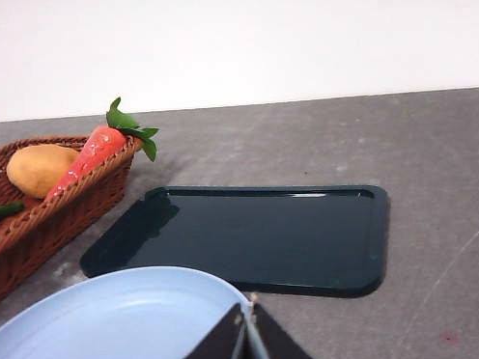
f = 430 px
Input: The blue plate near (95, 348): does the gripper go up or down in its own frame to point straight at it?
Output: down
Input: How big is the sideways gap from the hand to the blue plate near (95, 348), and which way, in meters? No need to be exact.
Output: left 0.10 meters
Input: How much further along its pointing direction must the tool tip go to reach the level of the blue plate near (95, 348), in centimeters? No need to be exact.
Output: approx. 15 centimeters
